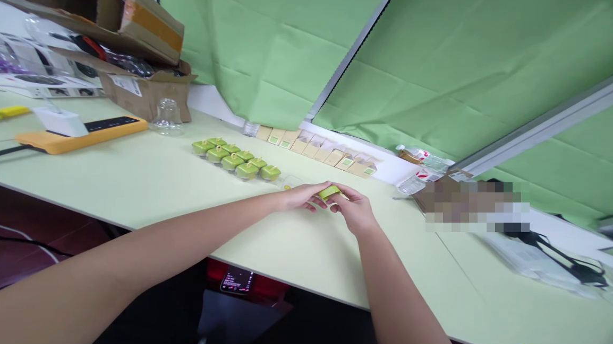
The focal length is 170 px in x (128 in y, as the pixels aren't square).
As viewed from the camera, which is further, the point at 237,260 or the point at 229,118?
the point at 229,118

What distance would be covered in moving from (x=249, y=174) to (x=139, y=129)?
33.0cm

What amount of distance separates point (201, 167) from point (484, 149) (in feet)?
3.48

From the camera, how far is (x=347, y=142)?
69.7 centimetres

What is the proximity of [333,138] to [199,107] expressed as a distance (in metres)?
0.57

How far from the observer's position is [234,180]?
39.8 cm

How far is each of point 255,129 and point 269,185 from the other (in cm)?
34.9

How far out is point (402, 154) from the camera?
2.314 feet

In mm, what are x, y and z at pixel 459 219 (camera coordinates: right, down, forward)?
(573, 240, 687)

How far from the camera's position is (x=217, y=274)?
0.41 meters

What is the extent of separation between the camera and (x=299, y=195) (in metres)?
0.32

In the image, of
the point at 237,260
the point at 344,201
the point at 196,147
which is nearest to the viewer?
the point at 237,260

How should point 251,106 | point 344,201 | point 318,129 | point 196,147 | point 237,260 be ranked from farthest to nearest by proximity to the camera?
1. point 318,129
2. point 251,106
3. point 196,147
4. point 344,201
5. point 237,260

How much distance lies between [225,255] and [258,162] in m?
0.28

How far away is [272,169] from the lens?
1.401ft

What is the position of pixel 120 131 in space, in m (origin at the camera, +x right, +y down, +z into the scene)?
(-0.437, -0.128, 0.358)

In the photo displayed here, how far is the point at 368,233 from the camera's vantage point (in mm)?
305

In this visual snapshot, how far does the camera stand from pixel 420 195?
73.4 cm

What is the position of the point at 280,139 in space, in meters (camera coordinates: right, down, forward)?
(-0.105, -0.171, 0.661)

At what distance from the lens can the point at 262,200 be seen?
0.29m

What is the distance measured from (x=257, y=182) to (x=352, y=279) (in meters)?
0.32

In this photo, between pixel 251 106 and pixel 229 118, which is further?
pixel 229 118

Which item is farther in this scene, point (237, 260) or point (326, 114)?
point (326, 114)
